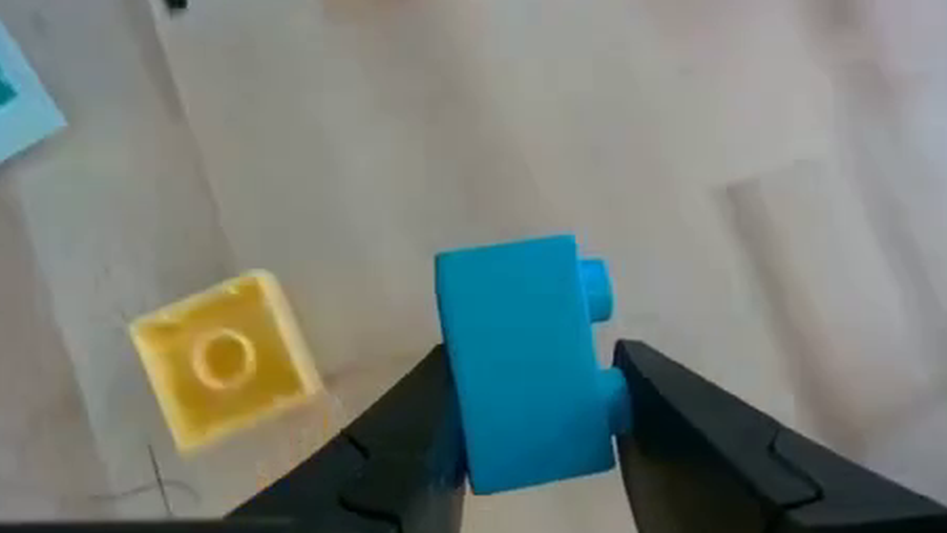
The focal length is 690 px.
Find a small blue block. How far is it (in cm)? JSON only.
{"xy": [523, 364], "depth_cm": 9.0}
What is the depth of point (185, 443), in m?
0.151
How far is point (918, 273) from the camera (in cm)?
19.7
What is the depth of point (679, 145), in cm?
19.5
